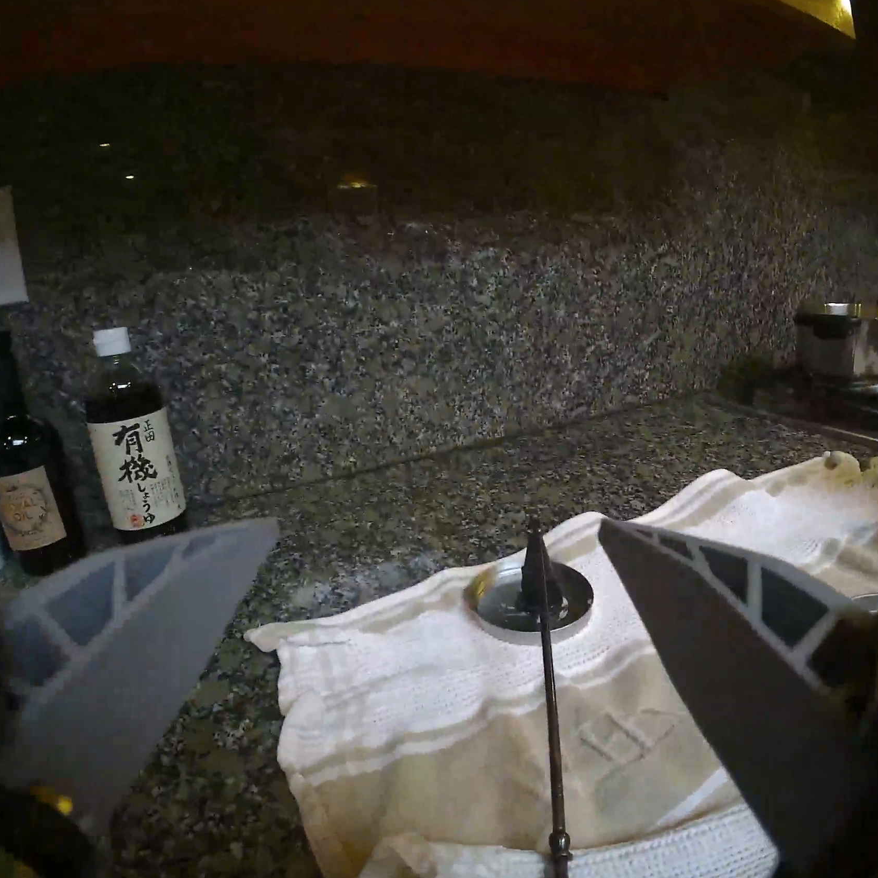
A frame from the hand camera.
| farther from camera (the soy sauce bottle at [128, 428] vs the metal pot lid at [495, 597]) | the soy sauce bottle |
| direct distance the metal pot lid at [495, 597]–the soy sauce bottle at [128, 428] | 0.328 m |
